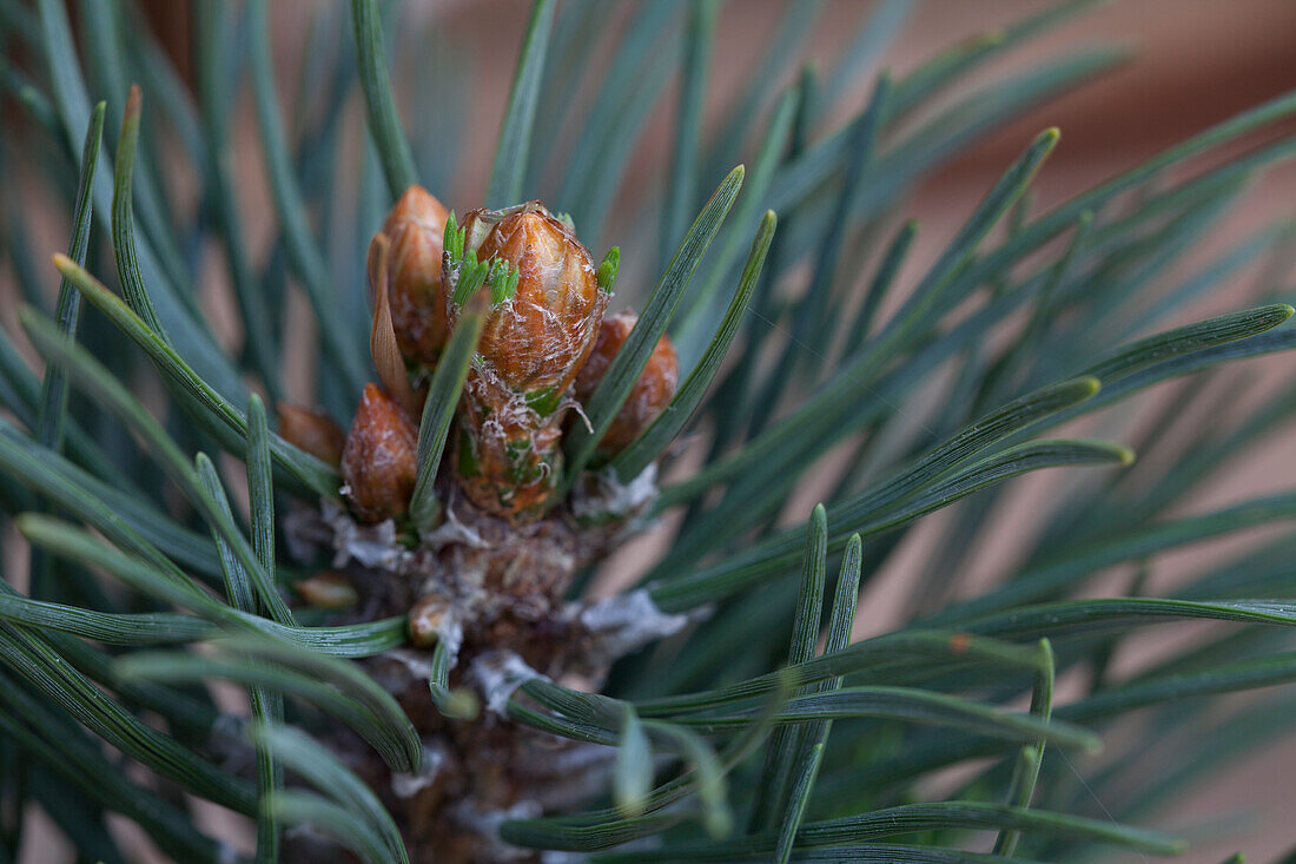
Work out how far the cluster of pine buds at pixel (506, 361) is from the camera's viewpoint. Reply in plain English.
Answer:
That's 0.071 m.
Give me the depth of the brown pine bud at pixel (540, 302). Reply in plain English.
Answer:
0.069 m or so.
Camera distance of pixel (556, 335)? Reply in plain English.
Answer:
It's 0.070 m away.
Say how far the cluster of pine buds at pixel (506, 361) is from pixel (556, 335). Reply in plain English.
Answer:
About 0.003 m, straight-line.
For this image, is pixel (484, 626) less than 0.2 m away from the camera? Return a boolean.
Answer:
True
